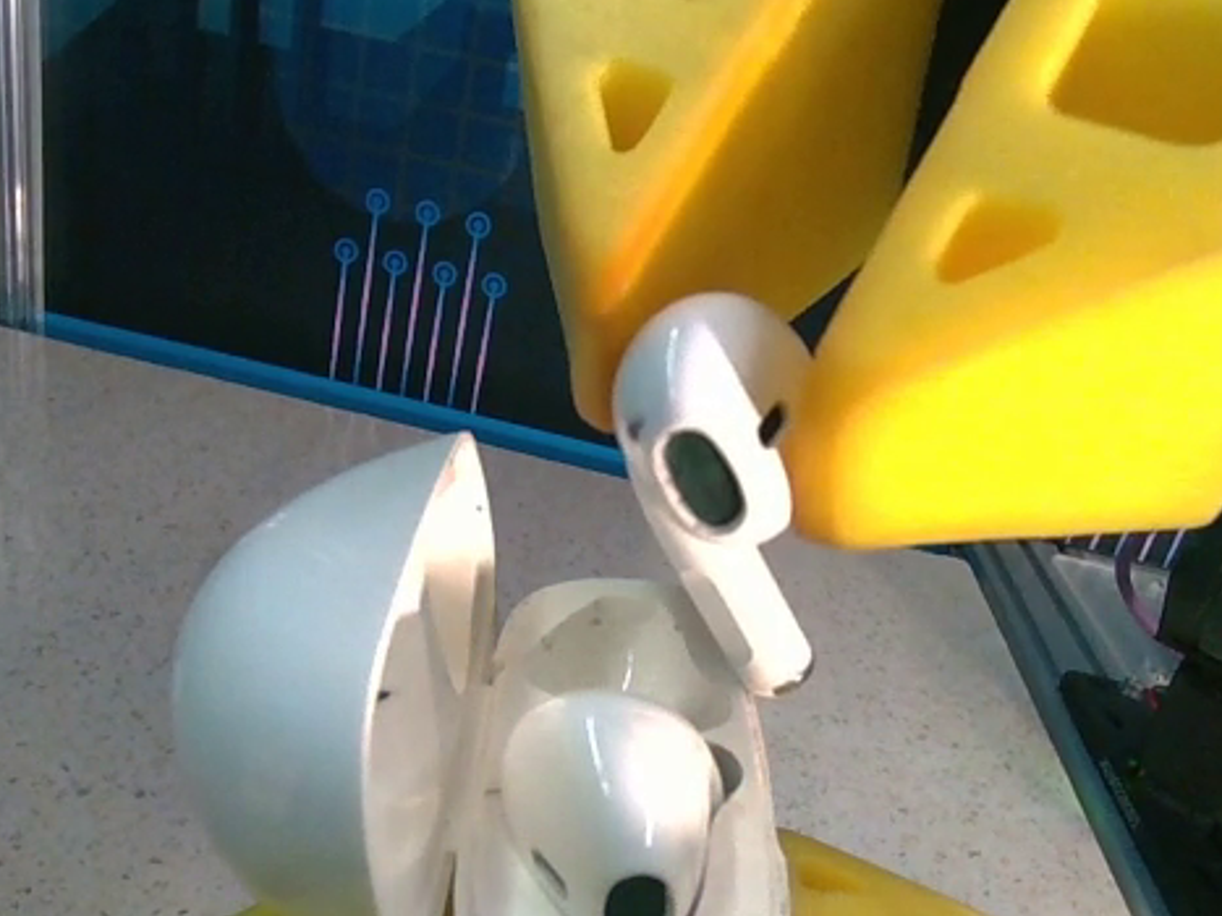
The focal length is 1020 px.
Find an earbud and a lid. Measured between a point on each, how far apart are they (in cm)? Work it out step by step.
Earbud: at (616, 786), depth ~ 5.8 cm
Lid: at (336, 634), depth ~ 6.0 cm
Gap across the image ~ 1.8 cm
Depth gap = 6.0 - 5.8 = 0.2 cm
Straight-line distance = sqrt(gap across the image**2 + depth gap**2) = sqrt(1.8**2 + 0.2**2) = 1.8 cm
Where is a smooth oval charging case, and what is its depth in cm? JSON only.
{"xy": [349, 705], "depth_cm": 5.8}
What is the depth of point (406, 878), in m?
0.062
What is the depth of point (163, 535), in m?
0.493
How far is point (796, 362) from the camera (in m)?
0.061
